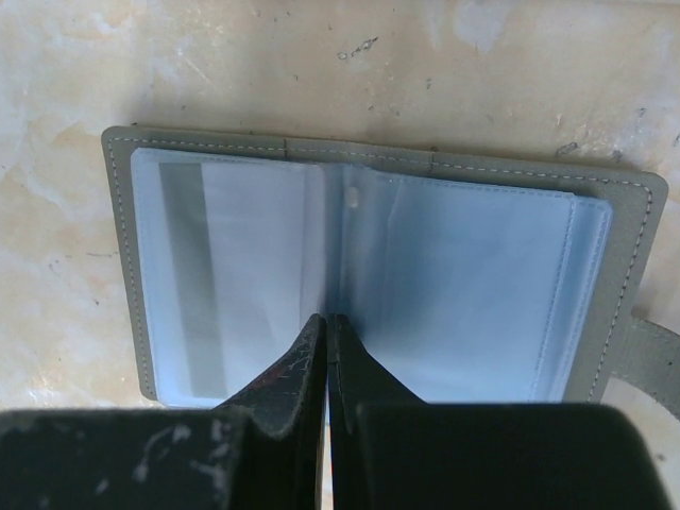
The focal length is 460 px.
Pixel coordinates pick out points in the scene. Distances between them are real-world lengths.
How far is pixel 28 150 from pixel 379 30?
0.125 m

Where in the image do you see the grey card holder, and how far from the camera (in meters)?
[381, 159], 0.131 meters

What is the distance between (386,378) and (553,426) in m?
0.059

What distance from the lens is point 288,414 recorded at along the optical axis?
7.1cm

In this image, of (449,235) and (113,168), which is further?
(113,168)

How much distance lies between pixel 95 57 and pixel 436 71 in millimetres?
103

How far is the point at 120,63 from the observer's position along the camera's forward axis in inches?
5.49

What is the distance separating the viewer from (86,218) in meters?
0.162

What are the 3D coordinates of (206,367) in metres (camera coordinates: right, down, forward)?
(-0.049, 0.041, 0.168)

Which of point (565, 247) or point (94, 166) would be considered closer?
point (565, 247)

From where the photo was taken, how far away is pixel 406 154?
0.129 m

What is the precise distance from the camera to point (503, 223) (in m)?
0.125

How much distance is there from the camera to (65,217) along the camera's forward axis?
163 millimetres

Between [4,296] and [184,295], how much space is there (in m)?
0.085

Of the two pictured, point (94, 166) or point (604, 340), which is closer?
point (604, 340)

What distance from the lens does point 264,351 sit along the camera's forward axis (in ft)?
0.526

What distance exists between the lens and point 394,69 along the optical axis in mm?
124

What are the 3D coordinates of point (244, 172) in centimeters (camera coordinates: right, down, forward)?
(-2.8, -2.5, 13.8)
